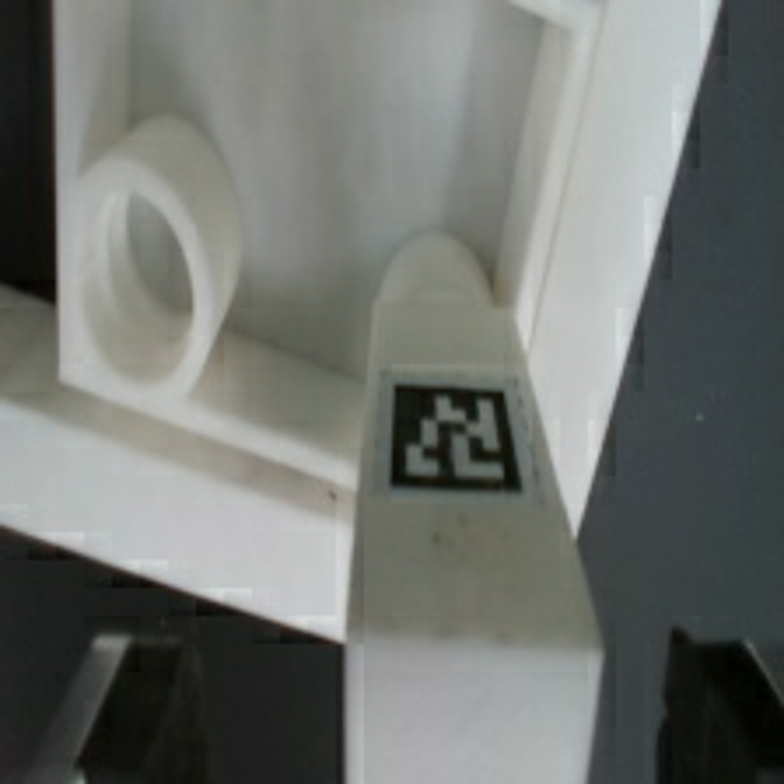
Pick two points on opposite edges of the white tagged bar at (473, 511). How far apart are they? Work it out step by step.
True size ≈ 3.2 cm
Endpoints: (358, 511), (565, 511)
Size in pixels = 565 - 358 = 207 px
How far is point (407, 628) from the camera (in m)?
0.071
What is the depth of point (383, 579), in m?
0.077
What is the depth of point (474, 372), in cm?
10.8
